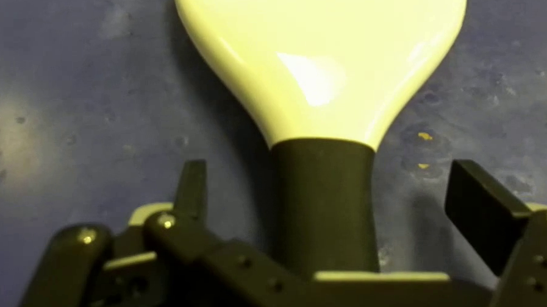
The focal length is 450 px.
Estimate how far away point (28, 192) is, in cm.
17.8
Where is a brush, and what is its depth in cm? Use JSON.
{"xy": [320, 16], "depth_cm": 18.9}
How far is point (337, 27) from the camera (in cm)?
18.5
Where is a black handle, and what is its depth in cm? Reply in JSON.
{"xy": [323, 165], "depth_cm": 14.9}
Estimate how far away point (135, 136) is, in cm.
19.2
